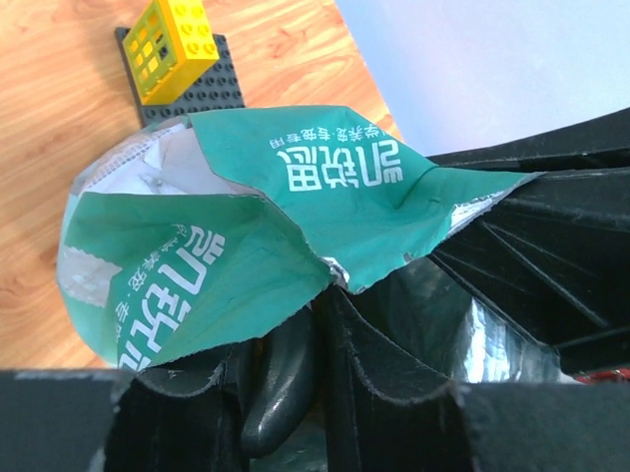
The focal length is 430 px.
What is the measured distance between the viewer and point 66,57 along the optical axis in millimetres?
380

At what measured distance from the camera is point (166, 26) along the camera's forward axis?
1.148 feet

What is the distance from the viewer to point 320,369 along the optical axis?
0.371 ft

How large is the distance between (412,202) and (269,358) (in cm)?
5.9

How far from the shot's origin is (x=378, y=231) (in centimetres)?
10.5

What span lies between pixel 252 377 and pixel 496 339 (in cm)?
8.9

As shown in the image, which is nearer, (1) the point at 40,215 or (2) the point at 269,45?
(1) the point at 40,215

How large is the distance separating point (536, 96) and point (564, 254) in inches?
23.78

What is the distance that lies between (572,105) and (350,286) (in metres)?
0.664

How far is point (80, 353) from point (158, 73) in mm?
252

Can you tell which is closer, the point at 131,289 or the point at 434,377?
the point at 434,377

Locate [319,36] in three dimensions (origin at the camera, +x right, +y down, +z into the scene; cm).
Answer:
(0.7, -29.2, 63.1)

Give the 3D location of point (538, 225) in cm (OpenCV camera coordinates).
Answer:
(6.1, -0.3, 12.1)

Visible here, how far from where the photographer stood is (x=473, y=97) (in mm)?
684

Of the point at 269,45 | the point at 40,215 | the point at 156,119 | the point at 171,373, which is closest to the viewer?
the point at 171,373

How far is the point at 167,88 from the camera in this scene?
39.3 centimetres

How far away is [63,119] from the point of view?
37.1cm

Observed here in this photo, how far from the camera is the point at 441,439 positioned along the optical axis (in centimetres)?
4.3

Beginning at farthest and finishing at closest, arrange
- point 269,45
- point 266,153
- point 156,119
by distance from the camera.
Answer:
point 269,45 → point 156,119 → point 266,153

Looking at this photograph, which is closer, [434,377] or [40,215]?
[434,377]

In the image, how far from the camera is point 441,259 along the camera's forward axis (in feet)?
0.475

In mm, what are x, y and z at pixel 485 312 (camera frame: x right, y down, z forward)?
(59, 26, 150)

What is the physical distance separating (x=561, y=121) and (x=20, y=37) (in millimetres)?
670
